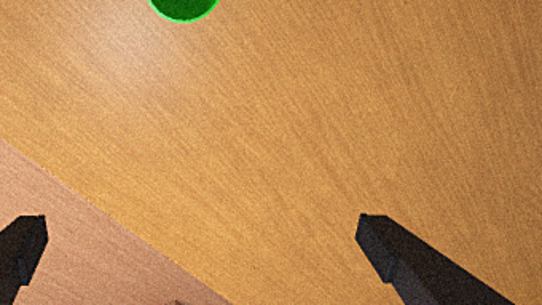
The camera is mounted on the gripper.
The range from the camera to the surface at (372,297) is 91.3 centimeters.
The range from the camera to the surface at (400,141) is 64.3 centimeters.
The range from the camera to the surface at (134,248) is 192.4 centimeters.
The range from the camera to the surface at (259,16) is 46.5 centimeters.
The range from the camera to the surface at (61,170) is 52.6 centimeters.
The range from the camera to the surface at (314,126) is 58.8 centimeters.
